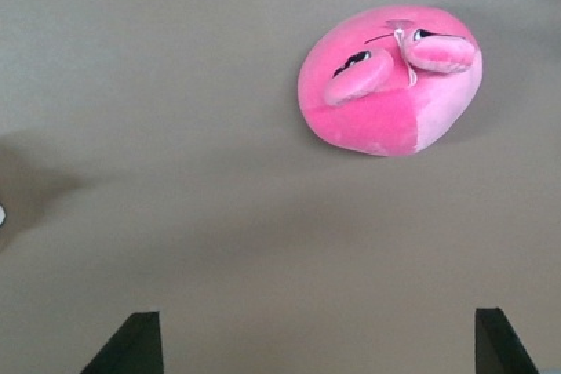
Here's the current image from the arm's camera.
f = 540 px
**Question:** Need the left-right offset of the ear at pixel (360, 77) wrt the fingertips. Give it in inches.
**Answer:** right by 0.7 in

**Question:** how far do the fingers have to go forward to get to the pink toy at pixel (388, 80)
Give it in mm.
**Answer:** 301 mm

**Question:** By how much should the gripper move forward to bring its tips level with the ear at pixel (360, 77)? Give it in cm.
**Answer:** 26.0 cm

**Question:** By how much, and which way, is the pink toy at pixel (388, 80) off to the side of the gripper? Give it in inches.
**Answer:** right by 1.7 in

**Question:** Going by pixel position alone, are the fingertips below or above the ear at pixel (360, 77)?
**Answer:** below

